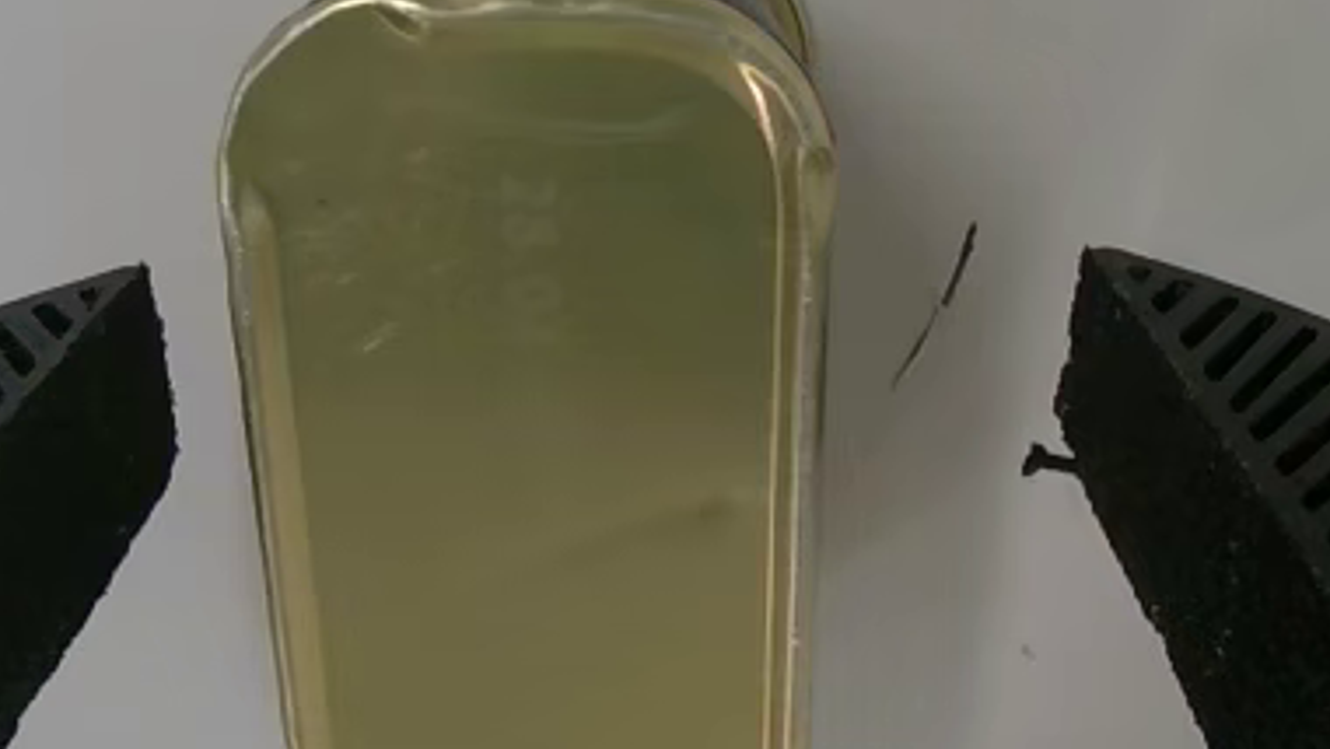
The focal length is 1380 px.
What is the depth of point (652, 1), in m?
0.108
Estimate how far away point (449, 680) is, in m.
0.129
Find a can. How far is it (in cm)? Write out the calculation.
Location: (526, 166)
Endpoints: (246, 420), (817, 420)
Size in pixels = 817 - 246 = 571 px
Physical size ≈ 4.9 cm
Depth = focal length × physical size / size in pixels = 1380 × 4.9 / 571 = 11.8 cm
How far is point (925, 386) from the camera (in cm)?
17.4
